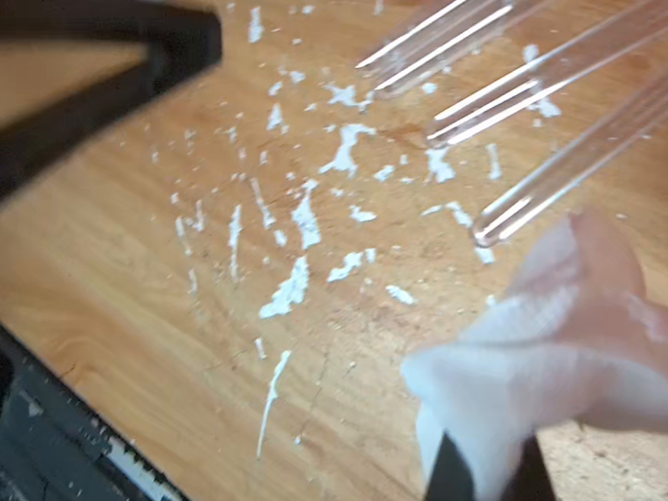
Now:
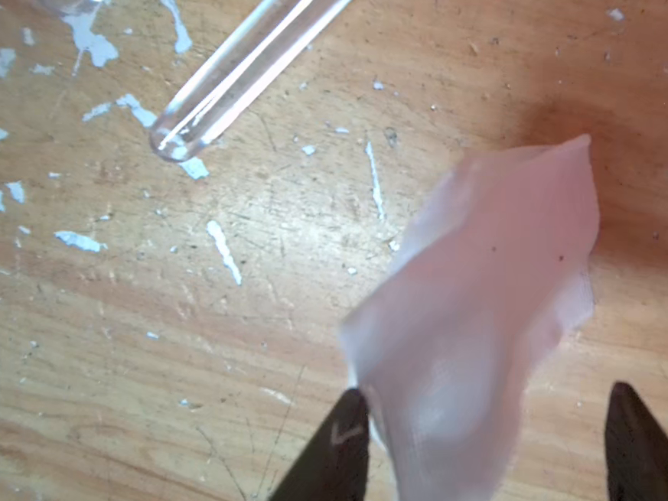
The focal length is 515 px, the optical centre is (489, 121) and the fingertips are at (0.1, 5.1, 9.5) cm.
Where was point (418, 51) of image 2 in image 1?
[652, 196]
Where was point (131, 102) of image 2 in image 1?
[454, 207]
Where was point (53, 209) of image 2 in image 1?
[389, 270]
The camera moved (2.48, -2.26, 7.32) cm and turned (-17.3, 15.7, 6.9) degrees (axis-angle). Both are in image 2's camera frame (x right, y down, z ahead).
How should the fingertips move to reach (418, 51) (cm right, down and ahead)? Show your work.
Match in image 1: (652, 196)
Lens distortion: small
Corrected for the turn = (652, 196) rotated by (17.3, -15.7, -6.9) degrees = (504, 28)
Disparity in x = 504 − 418 = 86 px
Pixels from centre = 504 − 489 = 15 px
Depth = (focal length × move right − pixels from centre × move ahead) / disparity = (515 × 2.48 − 15 × 7.32) / 86 = (1277.2 − 109.8) / 86 = 1167.4 / 86 = 13.6 cm
Right of the camera ≈ -1.9 cm
Down from the camera ≈ -1.7 cm
Offset = (right, down, depth) − fingertips = (-1.9, -1.7, 13.6) − (0.1, 5.1, 9.5) = (-2.0, -6.8, 4.1) cm
Between the fingers? no
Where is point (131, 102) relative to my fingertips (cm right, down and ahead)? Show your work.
Match in image 1: (454, 207)
Lens distortion: small
Corrected for the turn = (454, 207) rotated by (17.3, -15.7, -6.9) degrees = (307, 63)
Disparity in x = 307 − 131 = 176 px
Pixels from centre = 307 − 489 = -182 px
Depth = (focal length × move right − pixels from centre × move ahead) / disparity = (515 × 2.48 − (-182) × 7.32) / 176 = (1277.2 − (-1332.24)) / 176 = 2609.44 / 176 = 14.8 cm
Right of the camera = (x − centre x) × depth / focal length = (131 − 489) × 14.8 / 515 = -10.3 cm
Down from the camera = (y − centre y) × depth / focal length = (102 − 121) × 14.8 / 515 = -0.5 cm
Offset = (right, down, depth) − fingertips = (-10.3, -0.5, 14.8) − (0.1, 5.1, 9.5) = (-10.4, -5.6, 5.3) cm
Between the fingers? no
